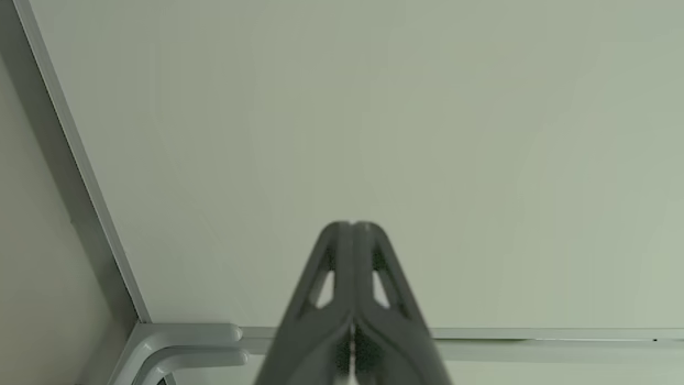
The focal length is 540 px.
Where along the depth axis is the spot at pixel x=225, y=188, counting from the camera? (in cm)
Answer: Around 76.3 centimeters.
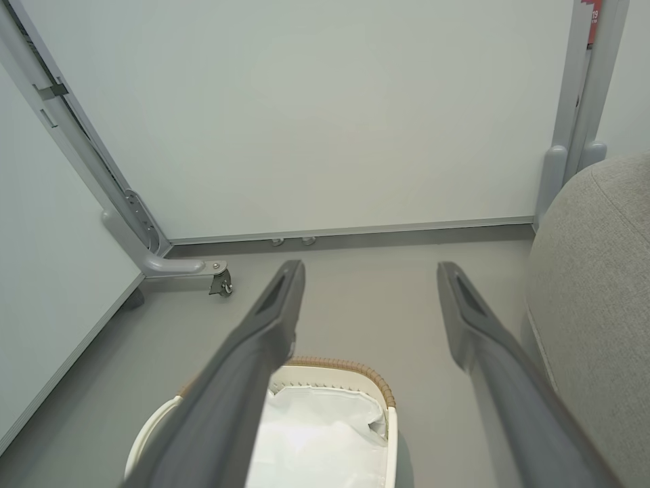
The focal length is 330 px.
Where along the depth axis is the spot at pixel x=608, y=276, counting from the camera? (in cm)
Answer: Around 27.1 centimeters.
